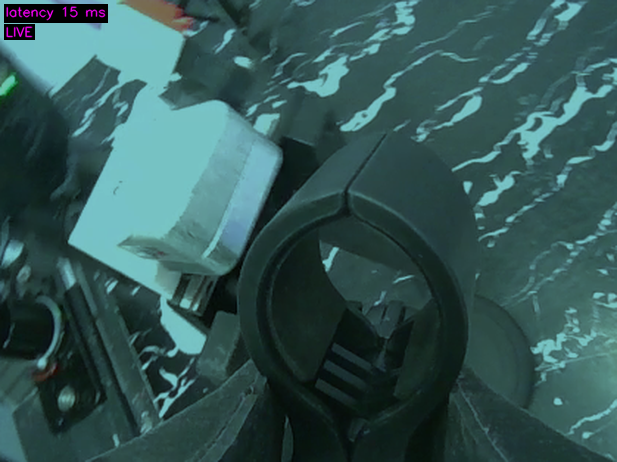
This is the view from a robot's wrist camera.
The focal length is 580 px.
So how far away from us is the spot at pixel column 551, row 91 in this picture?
41.7 cm
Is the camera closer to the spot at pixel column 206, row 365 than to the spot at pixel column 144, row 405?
Yes
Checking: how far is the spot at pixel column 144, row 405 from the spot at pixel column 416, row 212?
48.3 cm
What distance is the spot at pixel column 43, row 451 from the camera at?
56.3 cm
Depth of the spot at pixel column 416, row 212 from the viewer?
9.8 cm
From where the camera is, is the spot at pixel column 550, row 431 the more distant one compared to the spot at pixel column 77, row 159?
No
